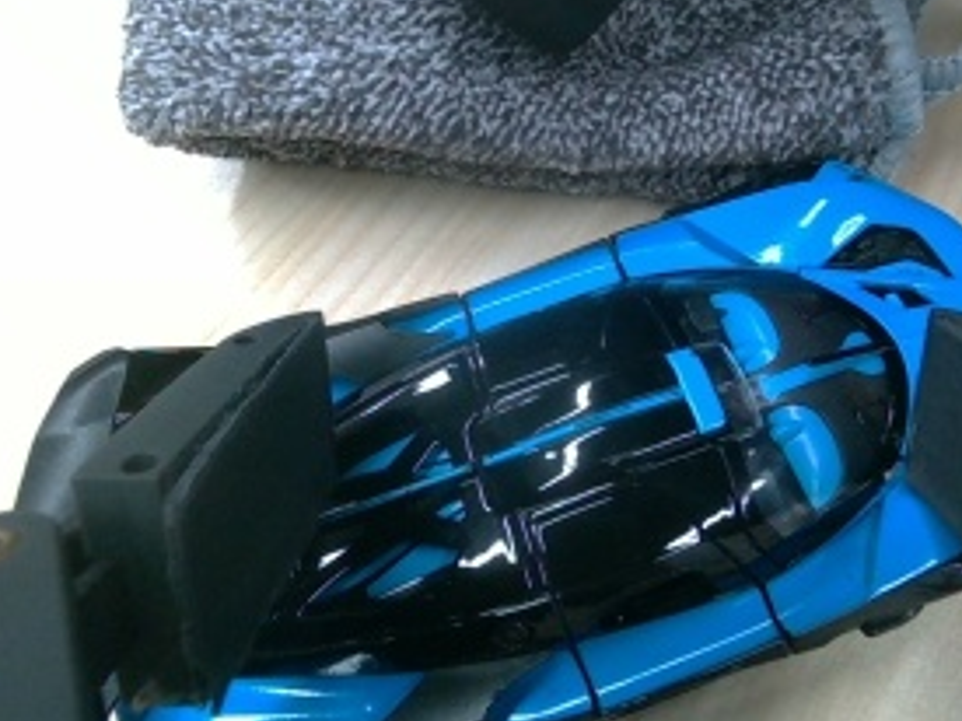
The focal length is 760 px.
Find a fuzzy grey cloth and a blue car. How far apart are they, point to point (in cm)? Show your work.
Fuzzy grey cloth: pixel (309, 61), depth: about 12.6 cm
Blue car: pixel (624, 512), depth: about 9.2 cm
Difference in the image plane: about 8.2 cm
Depth difference = 12.6 - 9.2 = 3.4 cm
Total distance = sqrt(difference in the image plane^2 + depth difference^2) = sqrt(8.2^2 + 3.4^2) = 8.9 cm
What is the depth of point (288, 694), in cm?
8.9
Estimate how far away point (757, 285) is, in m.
0.11
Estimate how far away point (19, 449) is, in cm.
13.6
